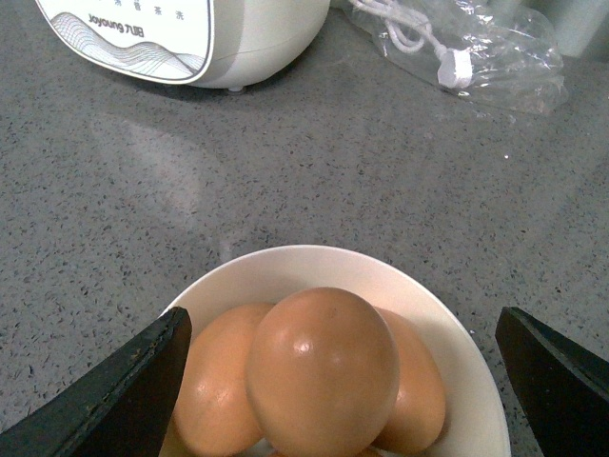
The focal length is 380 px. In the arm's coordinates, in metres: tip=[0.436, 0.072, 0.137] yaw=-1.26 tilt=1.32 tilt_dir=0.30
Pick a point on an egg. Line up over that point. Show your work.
Egg: at (324, 371)
Spot straight below the gripper: (335, 318)
Error right in the image ≈ -0.003 m
Error up in the image ≈ -0.017 m
Image right, in the arm's axes = (cos(yaw), sin(yaw)) = (cos(-1.26), sin(-1.26)) = (0.306, -0.952)
Image up, in the arm's axes = (-sin(yaw), cos(yaw)) = (0.952, 0.306)
Move = error right × image right + error up × image up = -0.003 × (0.306, -0.952) + (-0.017) × (0.952, 0.306) = (-0.017, -0.002) m
New position = tip + move = (0.436, 0.072) + (-0.017, -0.002) = (0.419, 0.070) m
Length of the move = √((-0.017)² + (-0.002)²) = 0.017 m
Lined up to begin with (within 0.02 m)? 0.017 < 0.02, so yes
